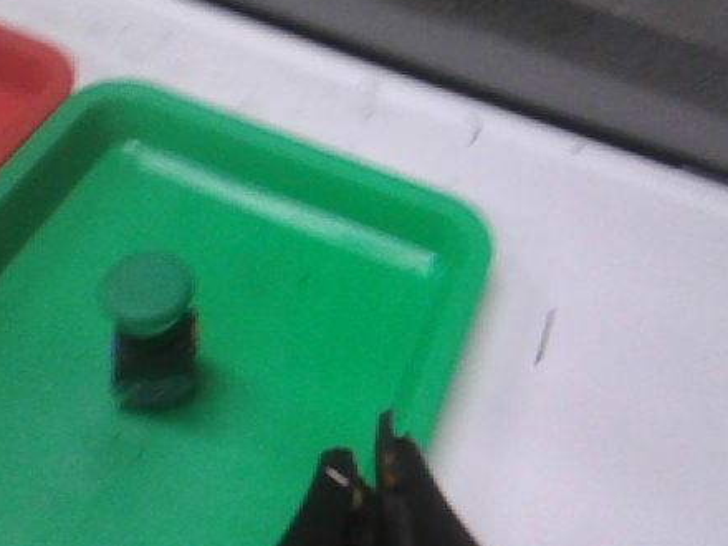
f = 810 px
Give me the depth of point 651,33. Approximately 48.7 centimeters
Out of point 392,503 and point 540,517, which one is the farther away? Point 540,517
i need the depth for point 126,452 Approximately 37.0 centimeters
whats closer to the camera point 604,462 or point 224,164 Point 604,462
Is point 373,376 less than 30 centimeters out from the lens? No
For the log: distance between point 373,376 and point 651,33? Approximately 26.4 centimeters
